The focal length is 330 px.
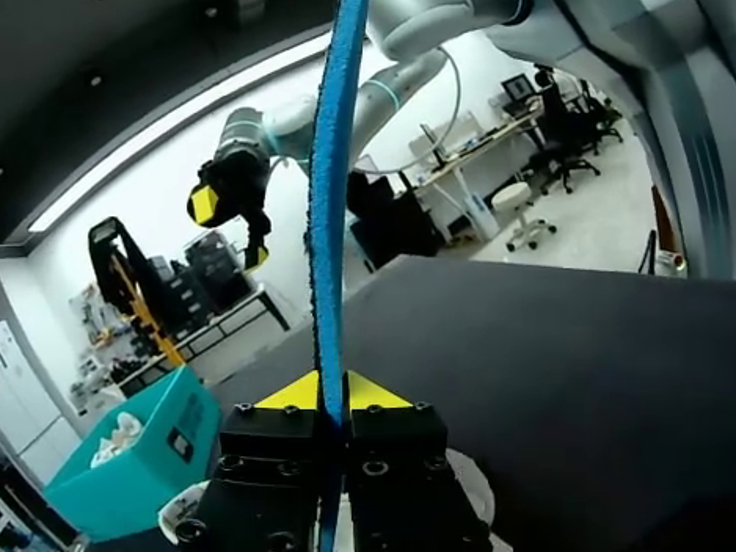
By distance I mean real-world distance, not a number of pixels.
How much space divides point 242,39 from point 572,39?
326.3 cm

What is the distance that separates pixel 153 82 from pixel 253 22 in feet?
3.853

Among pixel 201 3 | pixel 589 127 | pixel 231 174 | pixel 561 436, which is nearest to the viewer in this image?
pixel 561 436

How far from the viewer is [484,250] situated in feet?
9.290

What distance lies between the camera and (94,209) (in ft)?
8.294

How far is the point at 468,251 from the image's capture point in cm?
303.9

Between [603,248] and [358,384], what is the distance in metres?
2.137

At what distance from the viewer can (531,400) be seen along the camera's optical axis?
0.968 ft

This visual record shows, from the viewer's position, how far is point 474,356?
0.420 m

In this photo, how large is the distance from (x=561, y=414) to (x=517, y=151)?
430.9cm

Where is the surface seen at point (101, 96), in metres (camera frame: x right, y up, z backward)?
(-2.559, 1.702, -2.070)

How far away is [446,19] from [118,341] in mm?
3654

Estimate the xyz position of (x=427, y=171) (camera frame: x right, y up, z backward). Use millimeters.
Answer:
(634, 1069, -3292)

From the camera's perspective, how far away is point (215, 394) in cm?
79.7

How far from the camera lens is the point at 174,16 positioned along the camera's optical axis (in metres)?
1.950

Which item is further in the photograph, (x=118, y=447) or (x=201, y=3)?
(x=201, y=3)

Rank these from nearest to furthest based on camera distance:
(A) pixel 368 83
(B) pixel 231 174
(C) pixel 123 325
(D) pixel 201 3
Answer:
(B) pixel 231 174 → (A) pixel 368 83 → (D) pixel 201 3 → (C) pixel 123 325

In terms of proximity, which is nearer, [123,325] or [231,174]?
[231,174]

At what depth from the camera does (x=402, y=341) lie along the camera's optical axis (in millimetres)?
575

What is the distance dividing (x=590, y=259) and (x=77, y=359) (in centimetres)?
463.1

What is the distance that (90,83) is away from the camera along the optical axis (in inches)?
73.96

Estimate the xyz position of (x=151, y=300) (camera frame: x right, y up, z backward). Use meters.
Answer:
(-1.676, -0.226, -2.192)

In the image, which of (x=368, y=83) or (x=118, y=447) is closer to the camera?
(x=118, y=447)
